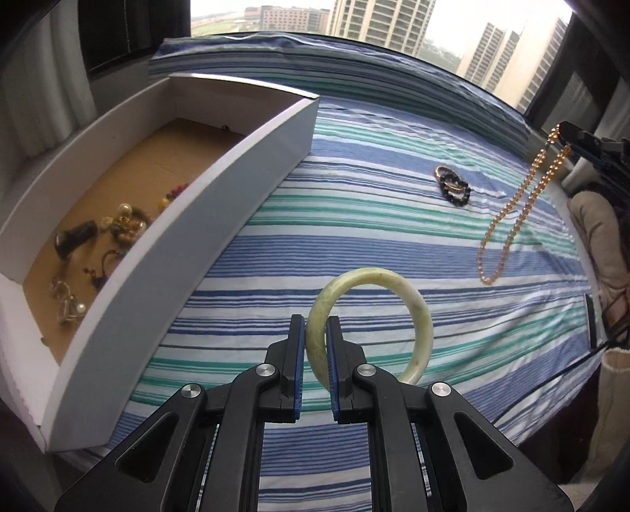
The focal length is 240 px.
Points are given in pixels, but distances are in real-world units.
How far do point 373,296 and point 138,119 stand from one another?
18.94 inches

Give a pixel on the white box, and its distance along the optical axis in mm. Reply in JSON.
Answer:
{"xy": [221, 205], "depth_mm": 207}

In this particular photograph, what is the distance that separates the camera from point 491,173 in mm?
446

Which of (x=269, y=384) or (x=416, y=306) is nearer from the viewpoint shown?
(x=269, y=384)

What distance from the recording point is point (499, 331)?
0.246 metres

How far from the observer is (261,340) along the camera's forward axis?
21.7cm

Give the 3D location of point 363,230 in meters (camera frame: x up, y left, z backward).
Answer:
(0.036, -0.063, -0.297)

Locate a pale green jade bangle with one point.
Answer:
[398, 285]

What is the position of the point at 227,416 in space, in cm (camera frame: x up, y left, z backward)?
(-4.3, 2.3, -5.3)

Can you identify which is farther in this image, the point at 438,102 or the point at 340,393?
the point at 438,102

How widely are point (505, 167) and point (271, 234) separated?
67.6cm

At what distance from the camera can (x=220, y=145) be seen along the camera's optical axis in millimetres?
340

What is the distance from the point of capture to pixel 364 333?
0.769ft

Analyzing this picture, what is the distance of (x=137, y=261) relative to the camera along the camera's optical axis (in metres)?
0.134

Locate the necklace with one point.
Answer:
[516,212]

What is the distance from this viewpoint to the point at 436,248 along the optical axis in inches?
11.92

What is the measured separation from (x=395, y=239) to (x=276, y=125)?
0.199 metres

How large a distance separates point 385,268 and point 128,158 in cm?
45.2

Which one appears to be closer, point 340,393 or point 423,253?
point 340,393

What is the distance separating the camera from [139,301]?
148 millimetres

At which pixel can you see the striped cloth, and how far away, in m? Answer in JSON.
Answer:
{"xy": [354, 220], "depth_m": 0.303}
